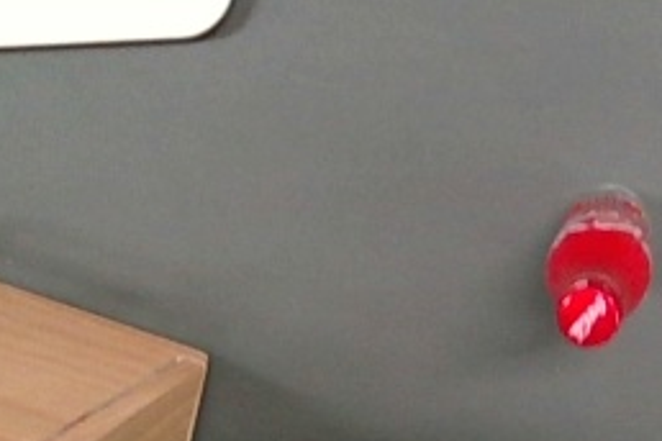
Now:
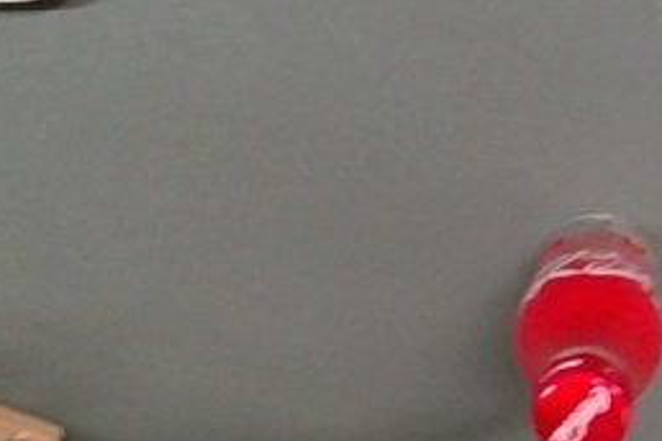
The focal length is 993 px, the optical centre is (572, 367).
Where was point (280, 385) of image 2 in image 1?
[371, 318]
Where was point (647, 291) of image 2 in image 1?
[638, 237]
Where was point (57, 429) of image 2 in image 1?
[204, 353]
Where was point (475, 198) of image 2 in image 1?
[516, 174]
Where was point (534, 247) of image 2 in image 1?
[561, 210]
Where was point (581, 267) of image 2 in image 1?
[590, 222]
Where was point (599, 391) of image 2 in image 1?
[599, 300]
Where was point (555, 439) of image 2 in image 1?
[572, 334]
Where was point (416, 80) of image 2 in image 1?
[471, 88]
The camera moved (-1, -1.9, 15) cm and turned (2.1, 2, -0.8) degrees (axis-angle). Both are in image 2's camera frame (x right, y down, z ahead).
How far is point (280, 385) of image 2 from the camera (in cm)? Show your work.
Same point in image 1: (371, 318)
Lens distortion: small
With the camera's turn undone = (371, 318) rotated by (-2.1, -2, 0.8) degrees = (335, 351)
Disparity in x = 335 - 280 = 55 px
Pixels from centre = 335 - 572 = -237 px
Depth = (focal length * move right - pixels from centre * move ahead) / disparity = (993 * (-1) - (-237) * 15) / 55 = (-993 - (-3555)) / 55 = 2562 / 55 = 46.6 cm
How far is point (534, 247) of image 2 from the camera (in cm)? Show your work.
Same point in image 1: (561, 210)
Lens distortion: small
With the camera's turn undone = (561, 210) rotated by (-2.1, -2, 0.8) degrees = (528, 247)
Disparity in x = 528 - 534 = -6 px, too small to triangulate
Estimated depth ~ 43.7 cm
